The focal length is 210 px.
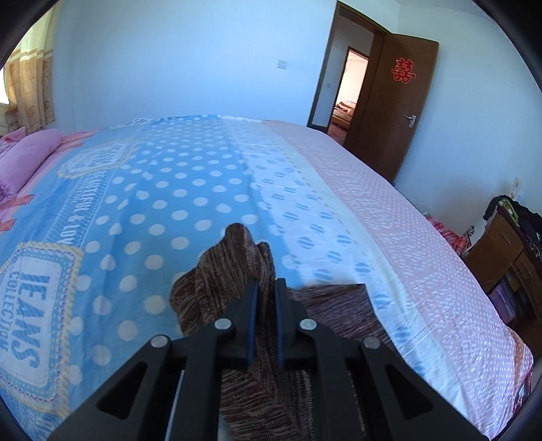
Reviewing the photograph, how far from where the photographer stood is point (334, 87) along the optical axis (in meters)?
3.19

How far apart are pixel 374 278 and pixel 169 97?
1.97 metres

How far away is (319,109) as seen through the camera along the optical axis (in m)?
3.44

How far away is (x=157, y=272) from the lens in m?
0.28

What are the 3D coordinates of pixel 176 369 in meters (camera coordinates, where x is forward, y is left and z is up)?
(0.061, 0.033, -0.052)

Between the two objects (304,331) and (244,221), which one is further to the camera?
(244,221)

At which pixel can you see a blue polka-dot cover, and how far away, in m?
[176,204], 0.399 m

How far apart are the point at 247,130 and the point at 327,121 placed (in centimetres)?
366.5

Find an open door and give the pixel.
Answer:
(390, 109)

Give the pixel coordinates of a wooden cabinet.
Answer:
(508, 257)

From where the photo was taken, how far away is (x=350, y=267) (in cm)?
34.8

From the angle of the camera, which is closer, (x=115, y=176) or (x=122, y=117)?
(x=115, y=176)

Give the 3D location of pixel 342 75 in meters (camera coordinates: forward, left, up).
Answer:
(3.049, -1.556, 3.089)

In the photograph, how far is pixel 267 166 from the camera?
1.918 feet

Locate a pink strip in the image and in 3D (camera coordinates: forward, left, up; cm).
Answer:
(407, 230), at (48.5, -40.0, 0.3)

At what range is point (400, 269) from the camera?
36.8cm

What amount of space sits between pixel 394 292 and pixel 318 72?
2.22 meters

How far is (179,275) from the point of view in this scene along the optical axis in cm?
28.6

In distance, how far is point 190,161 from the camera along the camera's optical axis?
0.54 meters

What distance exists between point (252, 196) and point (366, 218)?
290mm
